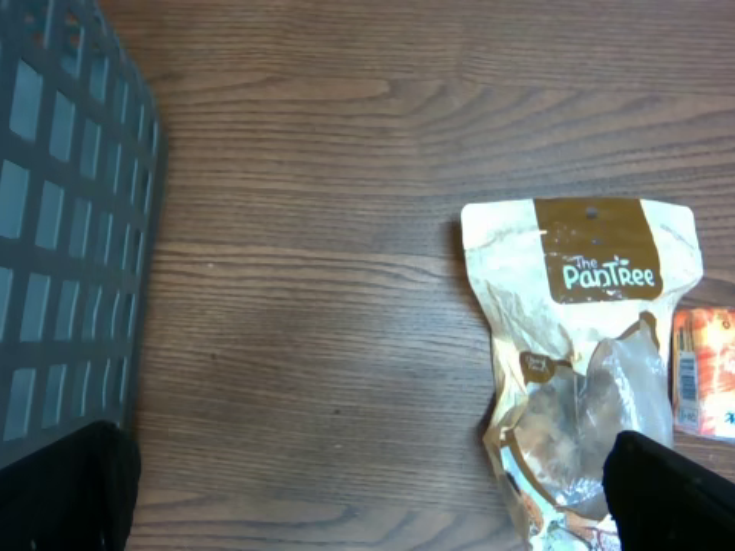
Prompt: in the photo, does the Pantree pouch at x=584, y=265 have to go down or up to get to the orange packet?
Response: down

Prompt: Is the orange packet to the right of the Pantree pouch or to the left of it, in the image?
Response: right

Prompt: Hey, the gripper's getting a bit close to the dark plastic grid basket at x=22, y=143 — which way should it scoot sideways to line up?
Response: left

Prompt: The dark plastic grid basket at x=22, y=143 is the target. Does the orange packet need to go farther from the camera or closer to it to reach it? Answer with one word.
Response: closer

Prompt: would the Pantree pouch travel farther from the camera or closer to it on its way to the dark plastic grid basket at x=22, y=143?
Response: closer

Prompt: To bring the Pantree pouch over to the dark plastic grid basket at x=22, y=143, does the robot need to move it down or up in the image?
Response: up

